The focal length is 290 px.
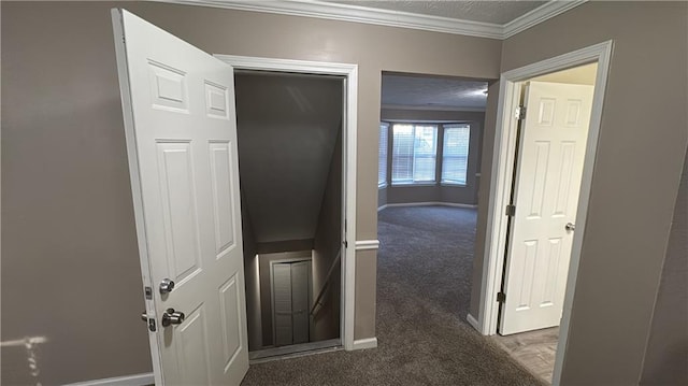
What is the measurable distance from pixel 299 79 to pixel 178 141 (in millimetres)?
1511

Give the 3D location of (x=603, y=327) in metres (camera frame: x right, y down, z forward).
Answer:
(1.34, 0.69, 1.49)

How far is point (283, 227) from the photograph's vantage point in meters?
4.17

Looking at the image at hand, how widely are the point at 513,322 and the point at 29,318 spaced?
3284 mm

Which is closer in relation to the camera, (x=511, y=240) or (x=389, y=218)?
(x=511, y=240)

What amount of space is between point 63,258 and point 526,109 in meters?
3.08

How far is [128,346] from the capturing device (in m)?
1.81

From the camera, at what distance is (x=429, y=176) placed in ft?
24.8

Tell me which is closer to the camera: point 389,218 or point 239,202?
point 239,202

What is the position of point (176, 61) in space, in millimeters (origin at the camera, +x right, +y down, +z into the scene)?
(-702, -550, 1210)

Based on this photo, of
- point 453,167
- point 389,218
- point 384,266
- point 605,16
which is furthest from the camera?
point 453,167

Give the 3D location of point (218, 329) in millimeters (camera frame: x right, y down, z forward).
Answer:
(-708, 772, 1630)

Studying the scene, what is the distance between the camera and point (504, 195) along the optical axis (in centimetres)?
220

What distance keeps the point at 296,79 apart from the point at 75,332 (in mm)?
2304

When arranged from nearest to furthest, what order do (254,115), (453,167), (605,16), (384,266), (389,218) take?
1. (605,16)
2. (254,115)
3. (384,266)
4. (389,218)
5. (453,167)

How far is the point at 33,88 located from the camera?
1.48 metres

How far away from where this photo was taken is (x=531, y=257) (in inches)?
91.4

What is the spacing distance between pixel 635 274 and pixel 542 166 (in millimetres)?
1040

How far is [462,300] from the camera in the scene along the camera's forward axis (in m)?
2.95

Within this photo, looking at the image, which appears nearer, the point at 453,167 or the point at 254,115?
the point at 254,115

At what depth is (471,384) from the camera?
1.90 m

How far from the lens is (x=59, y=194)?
1579 millimetres

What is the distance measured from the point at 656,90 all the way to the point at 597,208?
1.88ft
